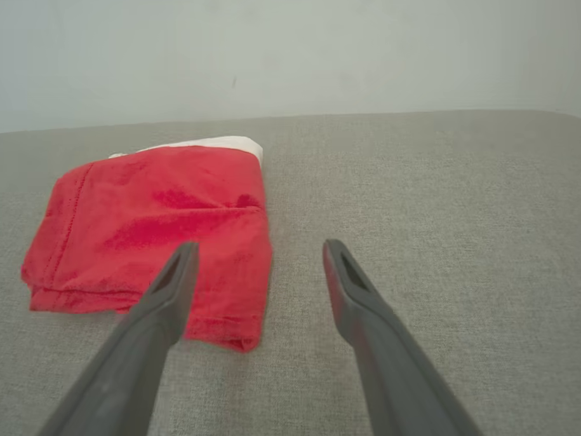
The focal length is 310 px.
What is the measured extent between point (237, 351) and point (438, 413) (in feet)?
0.474

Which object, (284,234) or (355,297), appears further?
(284,234)

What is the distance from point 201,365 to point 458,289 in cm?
17.1

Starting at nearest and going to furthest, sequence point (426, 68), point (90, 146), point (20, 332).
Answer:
point (20, 332), point (90, 146), point (426, 68)

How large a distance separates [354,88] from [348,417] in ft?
1.677

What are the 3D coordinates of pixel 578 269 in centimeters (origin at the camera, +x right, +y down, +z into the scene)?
(19.9, 3.6, 21.5)

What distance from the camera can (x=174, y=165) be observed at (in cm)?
24.0

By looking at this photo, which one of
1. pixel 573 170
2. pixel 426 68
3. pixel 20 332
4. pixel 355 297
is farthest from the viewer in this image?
pixel 426 68

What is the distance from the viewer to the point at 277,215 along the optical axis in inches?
10.21

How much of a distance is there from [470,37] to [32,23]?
698 millimetres

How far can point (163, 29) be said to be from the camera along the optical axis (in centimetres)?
49.9

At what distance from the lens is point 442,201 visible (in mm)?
266

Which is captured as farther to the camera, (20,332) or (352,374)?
(20,332)

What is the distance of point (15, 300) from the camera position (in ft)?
0.686

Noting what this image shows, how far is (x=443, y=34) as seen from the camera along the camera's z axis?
1.607 ft

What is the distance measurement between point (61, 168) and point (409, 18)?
20.10 inches

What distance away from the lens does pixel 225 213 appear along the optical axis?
21.6 centimetres

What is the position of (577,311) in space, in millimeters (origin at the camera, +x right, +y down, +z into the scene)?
(180, 59, 193)

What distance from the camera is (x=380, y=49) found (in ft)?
1.662

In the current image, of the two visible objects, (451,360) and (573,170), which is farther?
(573,170)

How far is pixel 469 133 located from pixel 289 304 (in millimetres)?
291

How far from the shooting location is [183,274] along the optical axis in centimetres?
9.0

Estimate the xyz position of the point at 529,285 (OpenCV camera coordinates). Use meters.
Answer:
(0.158, 0.045, 0.207)
